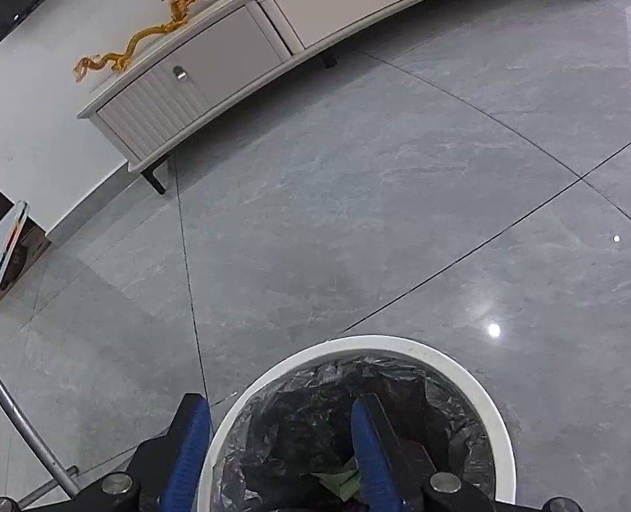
the trash bin at (395, 348) depth: 31.0 cm
the point at (214, 231) compared to the point at (623, 336), nearer: The point at (623, 336)
camera range to the point at (536, 37): 98.1 cm
true distance the point at (214, 231) to the trash bin at (395, 348): 80.0 cm
